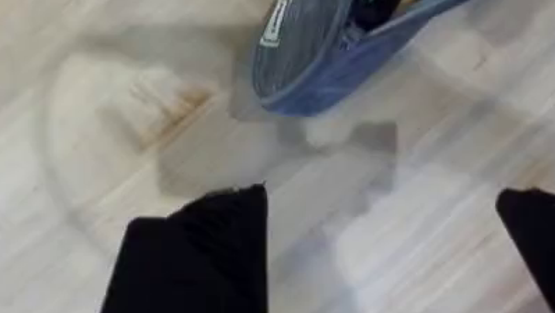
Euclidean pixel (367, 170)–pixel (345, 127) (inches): 1.6
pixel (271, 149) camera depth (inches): 16.2
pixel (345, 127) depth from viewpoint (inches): 16.6
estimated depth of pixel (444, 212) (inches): 17.5
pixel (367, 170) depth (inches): 16.9
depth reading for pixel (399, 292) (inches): 17.5
